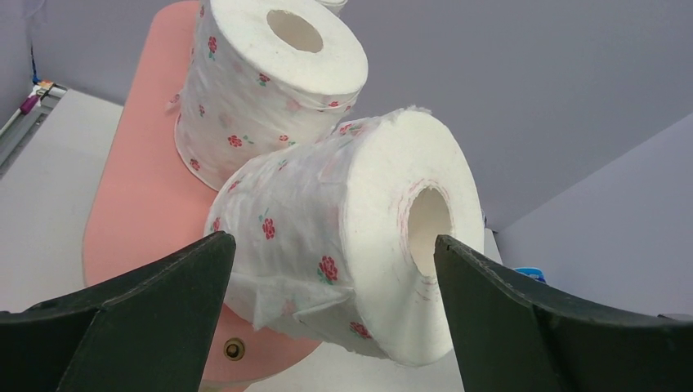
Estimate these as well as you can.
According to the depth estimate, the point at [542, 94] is 27.8 inches from the camera.
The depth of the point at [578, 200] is 36.1 inches.
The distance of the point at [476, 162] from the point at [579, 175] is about 11.5 inches.
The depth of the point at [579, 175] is 35.6 inches.
